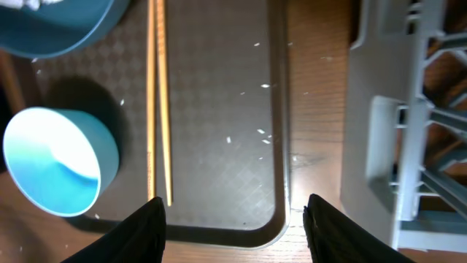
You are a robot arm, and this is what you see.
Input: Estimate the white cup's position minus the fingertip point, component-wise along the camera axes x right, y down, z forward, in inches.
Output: (-8.3, -0.3, 7.8)
